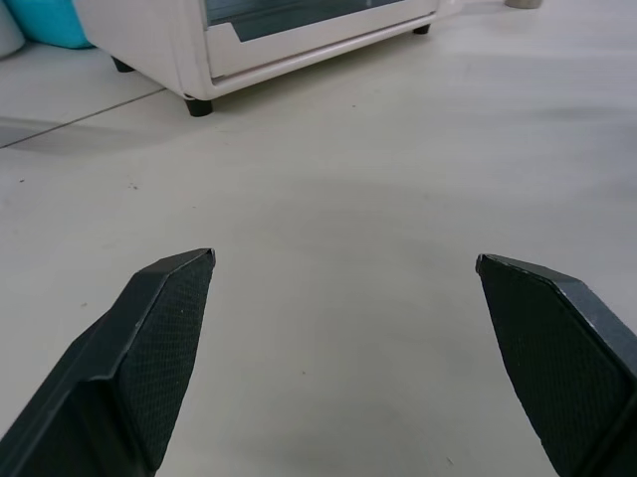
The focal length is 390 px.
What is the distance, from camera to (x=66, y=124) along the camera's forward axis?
0.299 m

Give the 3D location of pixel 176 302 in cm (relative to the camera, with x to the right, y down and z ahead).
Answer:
(-2.8, 1.2, 7.7)

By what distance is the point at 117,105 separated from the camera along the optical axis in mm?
320

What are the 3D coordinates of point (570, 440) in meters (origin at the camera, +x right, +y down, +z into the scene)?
(0.043, 0.034, 0.066)

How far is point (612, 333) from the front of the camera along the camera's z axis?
63 millimetres

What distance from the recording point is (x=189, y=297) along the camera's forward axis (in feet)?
0.280

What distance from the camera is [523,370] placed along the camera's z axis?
81mm

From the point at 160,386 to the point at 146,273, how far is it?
2.2cm

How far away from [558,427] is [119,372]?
74 millimetres

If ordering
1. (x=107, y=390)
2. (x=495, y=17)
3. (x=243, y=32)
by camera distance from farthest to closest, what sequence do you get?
(x=495, y=17)
(x=243, y=32)
(x=107, y=390)

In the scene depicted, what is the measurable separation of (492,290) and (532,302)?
18 millimetres

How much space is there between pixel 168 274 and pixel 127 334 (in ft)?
0.052

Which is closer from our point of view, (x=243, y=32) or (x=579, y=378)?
(x=579, y=378)

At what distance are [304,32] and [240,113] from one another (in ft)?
0.257

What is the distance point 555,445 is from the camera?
70 mm

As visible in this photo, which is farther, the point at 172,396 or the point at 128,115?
the point at 128,115

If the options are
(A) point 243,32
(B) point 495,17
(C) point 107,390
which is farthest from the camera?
(B) point 495,17

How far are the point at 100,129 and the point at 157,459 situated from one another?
286mm

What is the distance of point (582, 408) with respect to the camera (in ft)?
0.209

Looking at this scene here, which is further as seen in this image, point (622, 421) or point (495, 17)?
point (495, 17)

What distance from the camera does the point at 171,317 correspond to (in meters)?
0.074

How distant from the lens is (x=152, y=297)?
2.71 inches

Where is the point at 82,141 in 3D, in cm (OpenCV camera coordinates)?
(-16.9, -7.0, 27.7)
